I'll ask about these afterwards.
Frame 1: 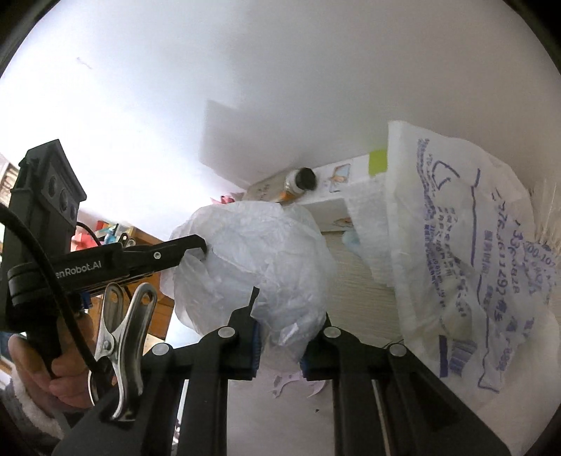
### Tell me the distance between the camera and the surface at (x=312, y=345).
Roughly 3.1in from the viewpoint.

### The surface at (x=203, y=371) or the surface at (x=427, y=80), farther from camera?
That would be the surface at (x=427, y=80).

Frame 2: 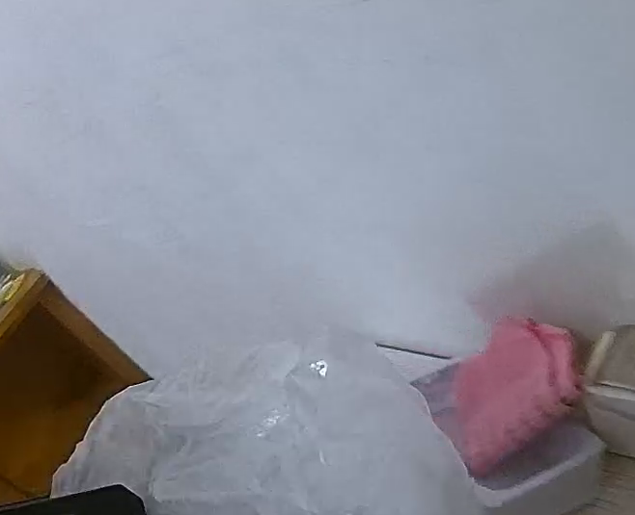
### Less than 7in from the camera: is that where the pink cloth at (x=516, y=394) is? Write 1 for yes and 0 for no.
0

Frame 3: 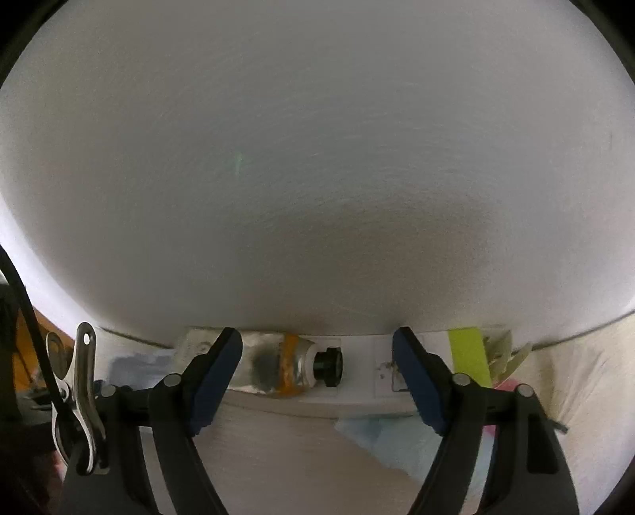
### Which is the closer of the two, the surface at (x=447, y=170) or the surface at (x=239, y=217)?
Going with the surface at (x=447, y=170).

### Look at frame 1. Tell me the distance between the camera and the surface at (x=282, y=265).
That's 4.2in.

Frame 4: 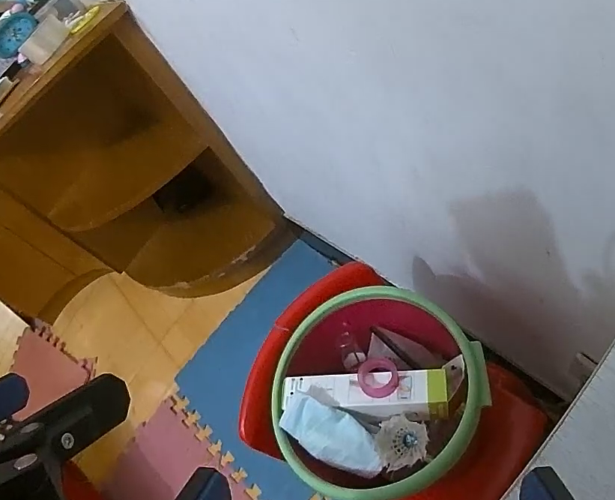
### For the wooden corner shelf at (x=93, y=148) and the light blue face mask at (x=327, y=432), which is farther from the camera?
Probably the wooden corner shelf.

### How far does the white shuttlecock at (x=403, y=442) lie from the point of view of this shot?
Somewhere near 18.1in.

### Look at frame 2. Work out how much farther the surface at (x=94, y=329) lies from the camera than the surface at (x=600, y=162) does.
Depth difference is 36.7in.

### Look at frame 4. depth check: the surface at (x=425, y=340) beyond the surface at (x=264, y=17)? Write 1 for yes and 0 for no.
1

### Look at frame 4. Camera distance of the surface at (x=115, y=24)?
Approximately 27.7in.

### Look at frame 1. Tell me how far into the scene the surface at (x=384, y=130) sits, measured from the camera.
Somewhere near 5.2in.

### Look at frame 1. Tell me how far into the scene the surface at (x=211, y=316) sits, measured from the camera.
About 5.3in from the camera.

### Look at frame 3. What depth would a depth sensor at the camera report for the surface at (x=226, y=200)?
Close to 3.2in.

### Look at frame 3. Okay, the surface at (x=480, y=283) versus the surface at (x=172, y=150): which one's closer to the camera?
the surface at (x=172, y=150)

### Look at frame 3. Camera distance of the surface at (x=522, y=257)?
It's 3.4in away.

